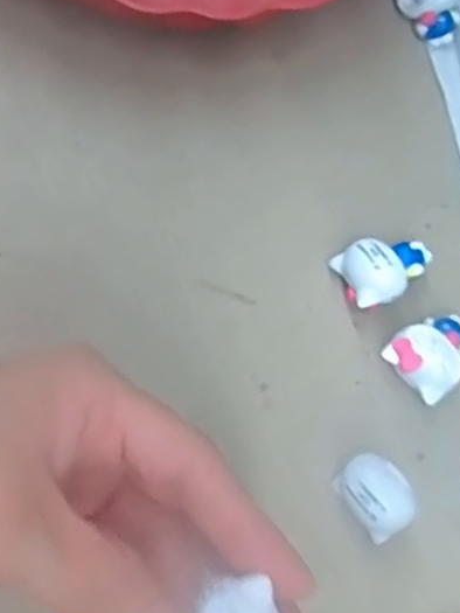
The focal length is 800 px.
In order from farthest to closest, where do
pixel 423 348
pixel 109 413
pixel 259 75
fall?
pixel 259 75
pixel 423 348
pixel 109 413

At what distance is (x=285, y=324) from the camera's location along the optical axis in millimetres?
317

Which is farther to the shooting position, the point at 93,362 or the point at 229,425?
the point at 229,425

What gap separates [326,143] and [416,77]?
0.174 feet

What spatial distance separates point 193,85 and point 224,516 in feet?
0.605

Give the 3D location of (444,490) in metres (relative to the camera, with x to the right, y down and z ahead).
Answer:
(0.076, 0.065, 0.315)

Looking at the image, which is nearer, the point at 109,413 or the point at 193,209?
the point at 109,413

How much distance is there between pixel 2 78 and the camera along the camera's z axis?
31.7 centimetres

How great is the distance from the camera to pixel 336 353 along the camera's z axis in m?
0.319

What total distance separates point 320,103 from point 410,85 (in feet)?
0.136

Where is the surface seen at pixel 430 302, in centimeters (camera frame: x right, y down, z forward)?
(7.7, -0.3, 32.5)

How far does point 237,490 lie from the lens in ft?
0.719

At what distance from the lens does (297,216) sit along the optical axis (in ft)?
1.073

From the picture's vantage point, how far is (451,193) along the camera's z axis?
1.116 ft

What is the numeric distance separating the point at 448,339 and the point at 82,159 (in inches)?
6.16

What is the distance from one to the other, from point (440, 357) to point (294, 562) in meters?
0.113

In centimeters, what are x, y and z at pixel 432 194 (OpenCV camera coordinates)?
(8.3, -4.7, 33.9)

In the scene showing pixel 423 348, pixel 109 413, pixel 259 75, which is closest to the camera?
pixel 109 413

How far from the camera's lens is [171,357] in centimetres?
30.9

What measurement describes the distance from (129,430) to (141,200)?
0.126 m

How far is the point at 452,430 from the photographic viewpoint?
1.043 feet

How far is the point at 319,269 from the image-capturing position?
0.323 metres
